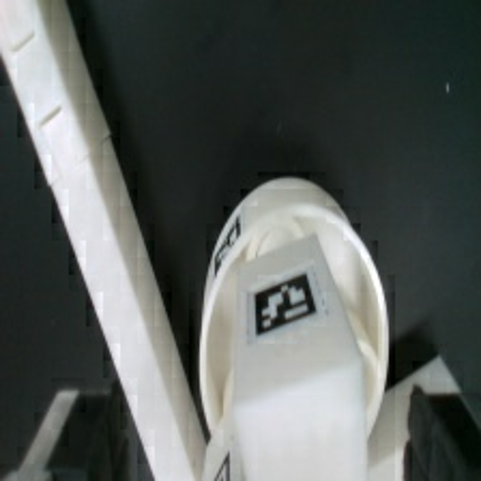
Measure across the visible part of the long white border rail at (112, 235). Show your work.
True size ≈ 3.3 cm
Opposite edges: (74, 248), (137, 227)
Size in the image = sqrt((137 - 74)^2 + (248 - 227)^2) = 66 px
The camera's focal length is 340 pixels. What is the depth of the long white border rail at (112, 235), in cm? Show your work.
Distance from the camera = focal length * true size / size in the image = 340 * 3.3 / 66 = 17.0 cm
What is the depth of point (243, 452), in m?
0.096
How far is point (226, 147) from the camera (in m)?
0.190
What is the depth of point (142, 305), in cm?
17.7
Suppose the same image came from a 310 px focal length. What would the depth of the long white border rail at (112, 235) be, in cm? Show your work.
Distance from the camera = focal length * true size / size in the image = 310 * 3.3 / 66 = 15.5 cm
